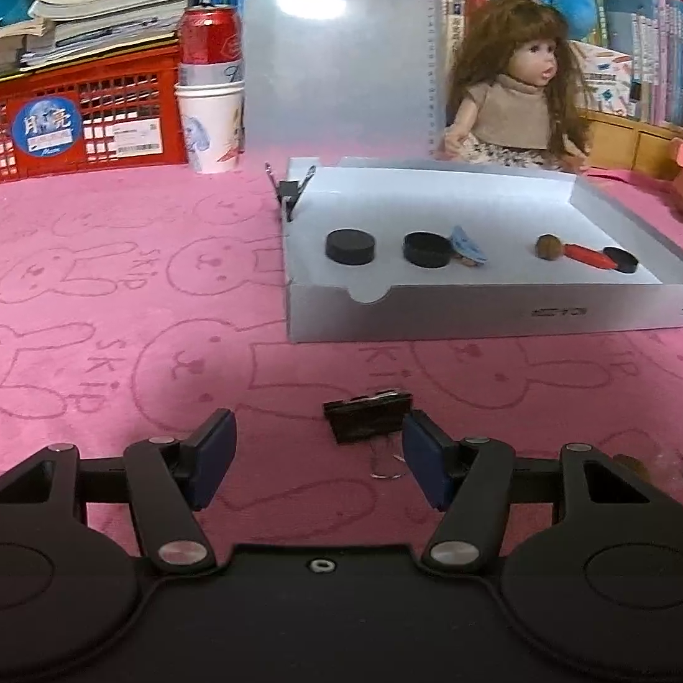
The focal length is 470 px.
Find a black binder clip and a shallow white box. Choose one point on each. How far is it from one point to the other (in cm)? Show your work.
Black binder clip: pixel (360, 418), depth ≈ 18.5 cm
Shallow white box: pixel (519, 294), depth ≈ 22.5 cm
Offset in the image plane ≈ 10.0 cm
Depth offset = 22.5 − 18.5 = 4.0 cm
Total distance = √(offset in the image plane² + depth offset²) = √(10.0² + 4.0²) = 10.8 cm
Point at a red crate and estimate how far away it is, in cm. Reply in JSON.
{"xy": [115, 90], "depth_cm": 46.6}
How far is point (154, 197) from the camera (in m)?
0.412
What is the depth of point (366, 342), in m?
0.236
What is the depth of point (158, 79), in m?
0.464
